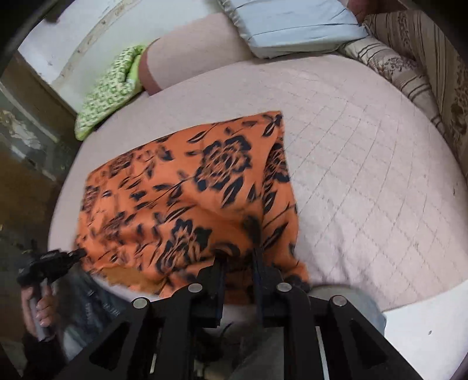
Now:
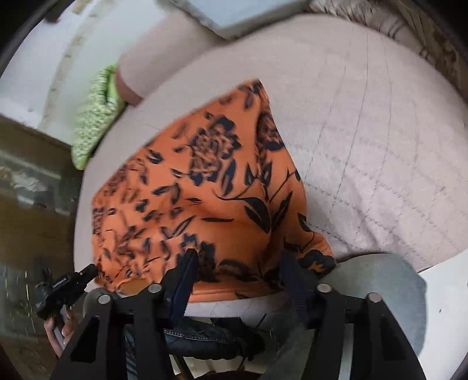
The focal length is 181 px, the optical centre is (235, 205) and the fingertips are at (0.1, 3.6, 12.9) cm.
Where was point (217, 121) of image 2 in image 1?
[235, 138]
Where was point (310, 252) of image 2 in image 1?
[292, 275]
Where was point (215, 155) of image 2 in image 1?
[225, 168]
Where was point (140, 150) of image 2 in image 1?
[152, 143]
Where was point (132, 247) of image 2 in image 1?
[123, 235]
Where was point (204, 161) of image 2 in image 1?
[213, 171]
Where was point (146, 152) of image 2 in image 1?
[158, 148]
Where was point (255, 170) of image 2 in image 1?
[259, 192]
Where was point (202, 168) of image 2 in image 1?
[210, 176]
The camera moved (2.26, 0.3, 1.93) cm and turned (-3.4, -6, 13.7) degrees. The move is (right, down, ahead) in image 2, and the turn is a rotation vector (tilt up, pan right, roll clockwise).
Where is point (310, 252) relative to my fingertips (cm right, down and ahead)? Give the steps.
Match in image 1: (292, 275)
Lens distortion: too large to triangulate
Depth by eye: about 14.0 cm
Right of the camera: about 6.3 cm
Down from the camera: about 3.9 cm
Offset = (right, down, depth) - fingertips = (6.3, 3.9, 14.0) - (0.1, 3.6, 12.9) = (6.2, 0.3, 1.1) cm
Between the fingers? no
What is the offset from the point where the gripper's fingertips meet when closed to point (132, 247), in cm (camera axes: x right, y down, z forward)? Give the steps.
Match in image 1: (123, 235)
Lens distortion: noticeable, but triangulation still works here
Corrected for the turn = (123, 235) rotated by (3.4, 6, -13.7) degrees = (157, 245)
Parallax in x = 157 - 132 = 25 px
Pixels from centre = 157 - 235 = -78 px
Depth = (focal length * move right - pixels from centre * move ahead) / parallax = (181 * 2.26 - (-78) * 1.93) / 25 = (409.06 - (-150.54)) / 25 = 559.6 / 25 = 22.4 cm
Right of the camera: about -14.8 cm
Down from the camera: about 6.0 cm
Offset = (right, down, depth) - fingertips = (-14.8, 6.0, 22.4) - (0.1, 3.6, 12.9) = (-14.9, 2.4, 9.5) cm
Between the fingers? no
